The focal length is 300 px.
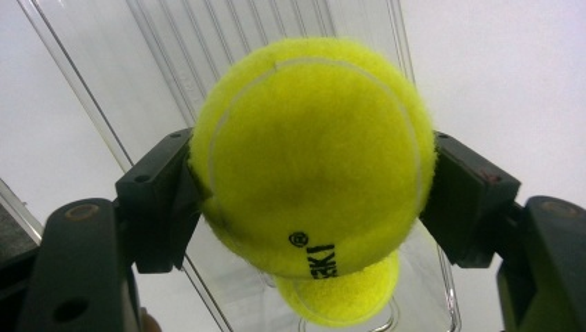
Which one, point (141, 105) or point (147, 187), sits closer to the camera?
point (147, 187)

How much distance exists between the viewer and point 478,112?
0.18 m

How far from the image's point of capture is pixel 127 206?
0.07m

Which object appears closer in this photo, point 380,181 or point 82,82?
point 380,181

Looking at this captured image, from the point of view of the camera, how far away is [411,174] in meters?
0.08

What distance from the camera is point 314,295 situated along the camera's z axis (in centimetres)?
13.4

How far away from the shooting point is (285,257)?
0.09 m

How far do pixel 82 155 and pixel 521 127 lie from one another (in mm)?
258

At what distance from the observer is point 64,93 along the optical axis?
15.4 centimetres

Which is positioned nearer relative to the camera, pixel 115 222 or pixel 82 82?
pixel 115 222

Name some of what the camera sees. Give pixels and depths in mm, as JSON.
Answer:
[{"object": "yellow tennis ball", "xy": [311, 157], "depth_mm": 77}]

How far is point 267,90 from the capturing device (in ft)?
0.24

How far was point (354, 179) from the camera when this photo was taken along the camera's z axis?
7.9 centimetres

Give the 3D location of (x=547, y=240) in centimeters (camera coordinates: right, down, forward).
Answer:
(5.3, 1.5, 6.1)

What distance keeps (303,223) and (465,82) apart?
0.16 meters

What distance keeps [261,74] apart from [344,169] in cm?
3.2

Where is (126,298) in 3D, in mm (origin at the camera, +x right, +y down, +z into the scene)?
(-30, 24, 54)

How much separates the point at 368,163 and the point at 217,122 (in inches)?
1.61
